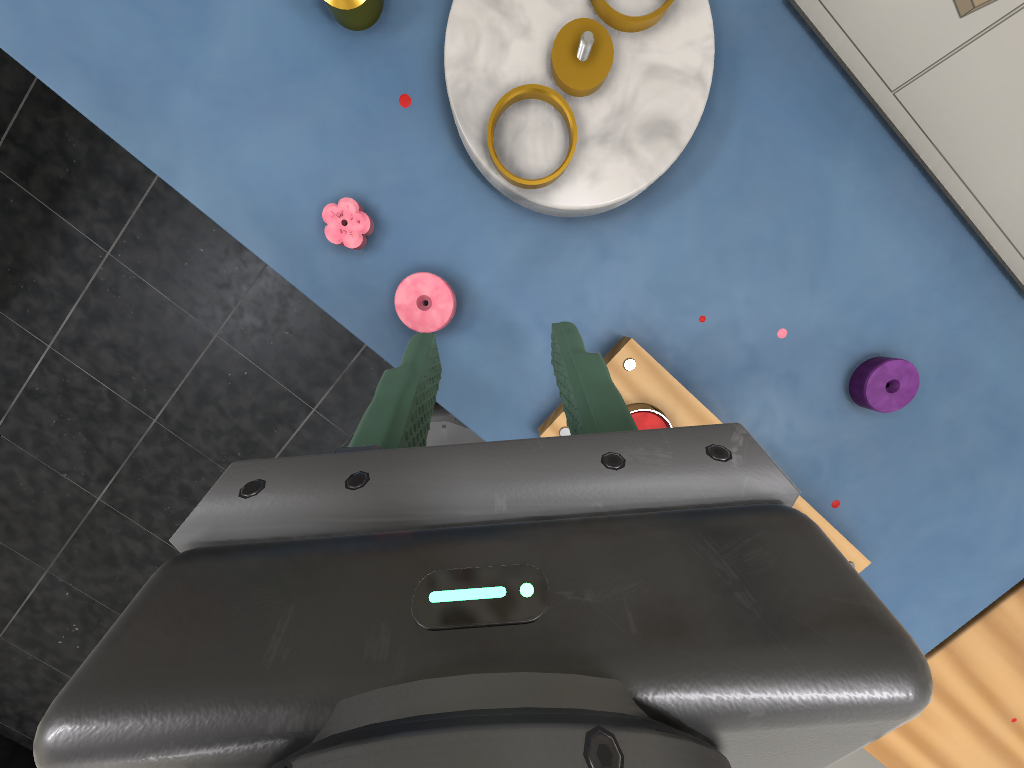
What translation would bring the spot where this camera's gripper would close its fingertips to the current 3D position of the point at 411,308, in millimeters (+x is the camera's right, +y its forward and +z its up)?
(-51, 48, 27)

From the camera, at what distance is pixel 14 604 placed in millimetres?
1168

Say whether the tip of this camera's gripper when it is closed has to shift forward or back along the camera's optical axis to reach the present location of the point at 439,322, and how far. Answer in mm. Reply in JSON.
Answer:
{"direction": "forward", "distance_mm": 50}

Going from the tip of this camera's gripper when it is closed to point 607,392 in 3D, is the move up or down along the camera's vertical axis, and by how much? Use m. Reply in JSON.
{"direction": "down", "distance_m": 0.019}

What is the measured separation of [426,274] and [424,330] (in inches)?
1.25

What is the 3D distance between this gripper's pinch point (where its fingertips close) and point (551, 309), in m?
0.07

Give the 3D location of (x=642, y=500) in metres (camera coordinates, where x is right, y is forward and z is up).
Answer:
(0.023, 0.063, -0.020)

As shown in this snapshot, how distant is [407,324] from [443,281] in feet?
0.11

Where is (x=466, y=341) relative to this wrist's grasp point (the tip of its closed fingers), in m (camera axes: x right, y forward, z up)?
(-0.021, 0.064, 0.010)

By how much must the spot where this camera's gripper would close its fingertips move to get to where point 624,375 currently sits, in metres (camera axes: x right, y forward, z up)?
(0.075, 0.054, -0.011)

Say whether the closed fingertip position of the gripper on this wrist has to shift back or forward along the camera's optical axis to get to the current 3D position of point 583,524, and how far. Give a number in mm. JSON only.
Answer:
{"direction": "back", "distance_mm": 103}

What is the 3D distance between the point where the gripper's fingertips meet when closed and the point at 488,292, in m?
0.07

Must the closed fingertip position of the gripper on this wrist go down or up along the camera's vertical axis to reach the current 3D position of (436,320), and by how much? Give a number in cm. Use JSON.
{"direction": "up", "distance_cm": 2.1}

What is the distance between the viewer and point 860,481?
25.0 centimetres

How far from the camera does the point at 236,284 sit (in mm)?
981

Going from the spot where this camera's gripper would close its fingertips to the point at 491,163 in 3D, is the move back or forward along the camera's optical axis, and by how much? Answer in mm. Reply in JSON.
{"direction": "forward", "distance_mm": 27}

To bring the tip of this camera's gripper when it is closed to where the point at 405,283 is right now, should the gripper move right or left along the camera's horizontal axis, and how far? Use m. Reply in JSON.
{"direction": "left", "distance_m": 0.053}

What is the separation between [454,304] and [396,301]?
1.30 inches

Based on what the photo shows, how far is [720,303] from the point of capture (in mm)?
224

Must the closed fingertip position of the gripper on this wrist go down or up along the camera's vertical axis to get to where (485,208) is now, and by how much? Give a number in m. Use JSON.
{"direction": "up", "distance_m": 0.085}
